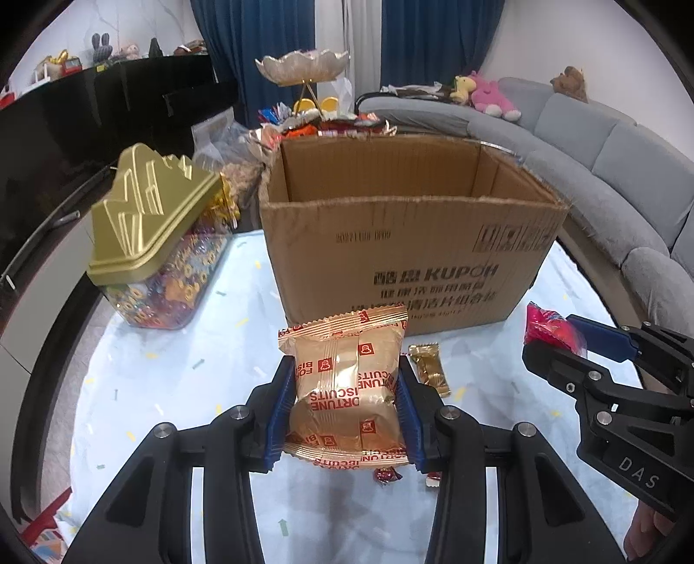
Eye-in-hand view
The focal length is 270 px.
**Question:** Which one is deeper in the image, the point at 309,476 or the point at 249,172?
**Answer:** The point at 249,172.

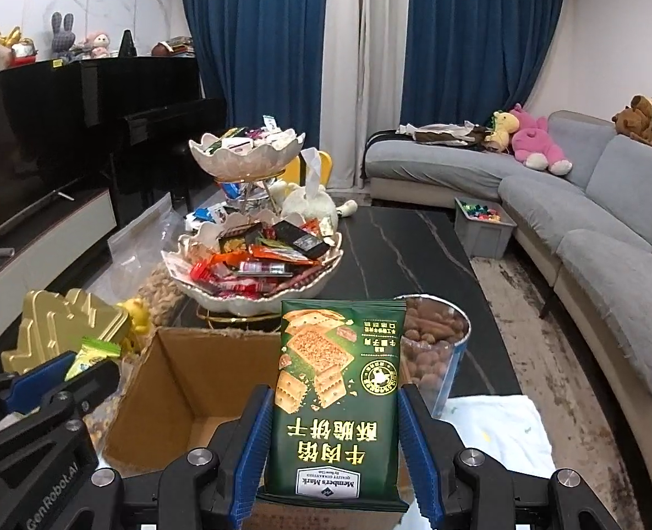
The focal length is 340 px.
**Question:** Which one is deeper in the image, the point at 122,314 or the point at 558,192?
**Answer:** The point at 558,192.

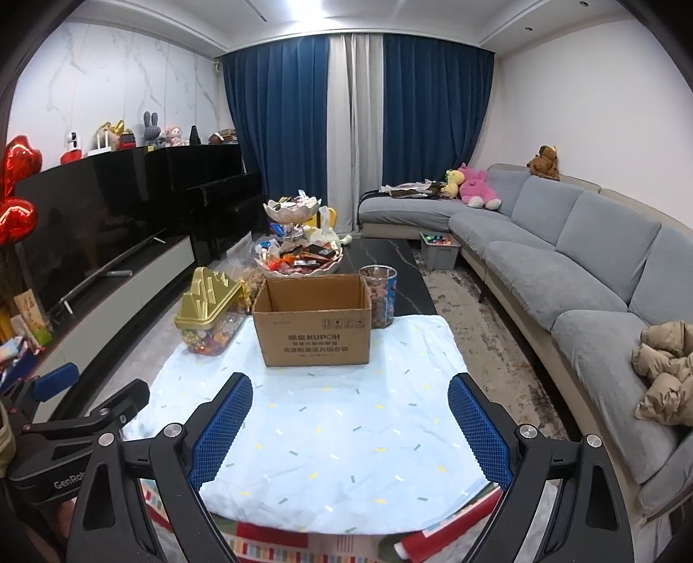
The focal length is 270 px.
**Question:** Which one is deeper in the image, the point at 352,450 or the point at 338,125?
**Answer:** The point at 338,125.

